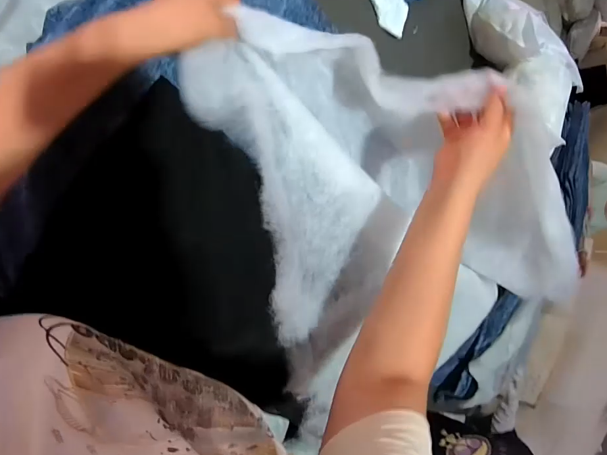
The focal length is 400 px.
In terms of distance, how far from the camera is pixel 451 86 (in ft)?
1.363

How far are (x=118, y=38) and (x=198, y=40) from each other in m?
0.076

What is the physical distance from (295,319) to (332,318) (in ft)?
0.232

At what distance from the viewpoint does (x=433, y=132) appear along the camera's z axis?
51.3cm

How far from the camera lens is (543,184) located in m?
0.460

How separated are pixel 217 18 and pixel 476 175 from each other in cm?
30.1

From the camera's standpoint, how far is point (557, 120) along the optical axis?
2.611ft

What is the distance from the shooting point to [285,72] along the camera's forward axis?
1.359 feet

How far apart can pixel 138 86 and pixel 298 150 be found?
18.6cm

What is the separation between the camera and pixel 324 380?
1.843 feet

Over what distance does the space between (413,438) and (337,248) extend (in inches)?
9.71

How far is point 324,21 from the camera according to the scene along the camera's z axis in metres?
0.479

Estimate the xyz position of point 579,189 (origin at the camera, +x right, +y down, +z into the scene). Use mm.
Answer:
(783, -71, 935)

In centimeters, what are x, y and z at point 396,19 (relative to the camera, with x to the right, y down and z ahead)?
(20.0, -40.6, 71.6)

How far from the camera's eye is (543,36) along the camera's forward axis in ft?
2.616

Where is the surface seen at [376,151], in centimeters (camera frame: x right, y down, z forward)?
(10.3, -10.3, 54.9)

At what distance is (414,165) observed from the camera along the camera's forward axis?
562 mm
